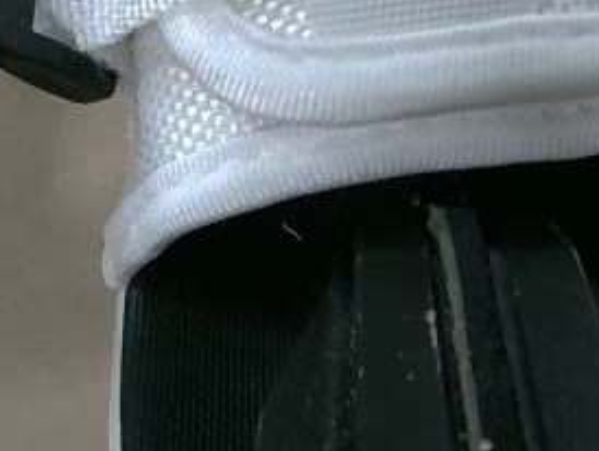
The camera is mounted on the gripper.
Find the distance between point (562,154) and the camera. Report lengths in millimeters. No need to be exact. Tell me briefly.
Point (562,154) has a depth from the camera of 80 mm.
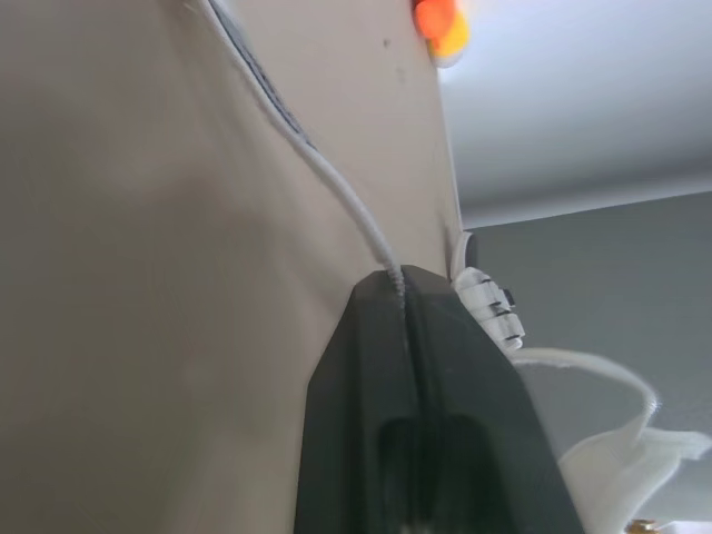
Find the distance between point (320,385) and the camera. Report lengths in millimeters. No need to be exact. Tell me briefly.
Point (320,385) has a depth from the camera of 66 mm.
